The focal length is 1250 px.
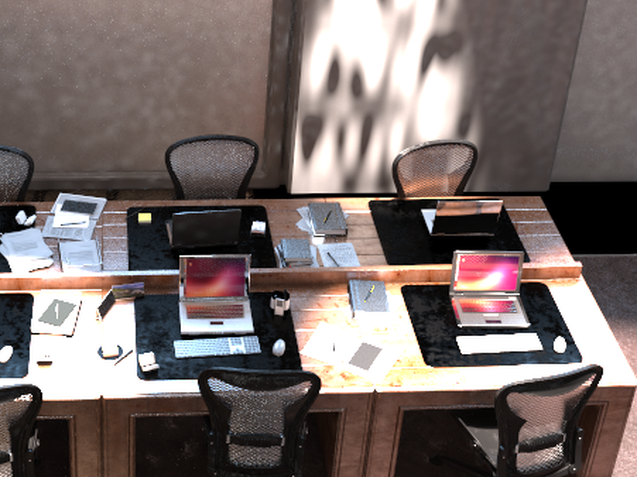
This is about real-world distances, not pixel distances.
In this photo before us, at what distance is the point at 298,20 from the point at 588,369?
325 cm

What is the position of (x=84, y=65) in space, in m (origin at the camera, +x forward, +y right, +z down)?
(8.47, -1.61, -1.19)

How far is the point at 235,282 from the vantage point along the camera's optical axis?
267 inches

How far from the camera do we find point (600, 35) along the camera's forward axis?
8.92 meters

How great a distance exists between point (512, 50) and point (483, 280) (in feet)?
6.94

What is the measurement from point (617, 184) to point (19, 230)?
4.68m

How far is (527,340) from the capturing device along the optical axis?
6.81 meters

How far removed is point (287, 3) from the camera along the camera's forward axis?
27.4ft

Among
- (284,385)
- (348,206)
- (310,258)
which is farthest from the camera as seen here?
(348,206)

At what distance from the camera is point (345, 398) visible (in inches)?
253

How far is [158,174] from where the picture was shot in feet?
29.7

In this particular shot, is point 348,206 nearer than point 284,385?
No

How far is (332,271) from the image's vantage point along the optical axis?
278 inches

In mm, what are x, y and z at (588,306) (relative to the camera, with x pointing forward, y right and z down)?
(7138, 1488, 372)

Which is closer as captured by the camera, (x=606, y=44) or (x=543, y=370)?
(x=543, y=370)

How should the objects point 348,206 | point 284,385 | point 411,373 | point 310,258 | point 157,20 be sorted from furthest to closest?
point 157,20 → point 348,206 → point 310,258 → point 411,373 → point 284,385

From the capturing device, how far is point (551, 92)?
28.7 feet

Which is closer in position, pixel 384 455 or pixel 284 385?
pixel 284 385

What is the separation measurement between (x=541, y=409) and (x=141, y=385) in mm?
1961

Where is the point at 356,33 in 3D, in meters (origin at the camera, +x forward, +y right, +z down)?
(8.26, 0.25, -1.36)

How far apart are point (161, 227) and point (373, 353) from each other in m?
1.58

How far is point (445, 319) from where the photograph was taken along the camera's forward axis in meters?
6.92

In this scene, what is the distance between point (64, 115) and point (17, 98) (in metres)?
0.35
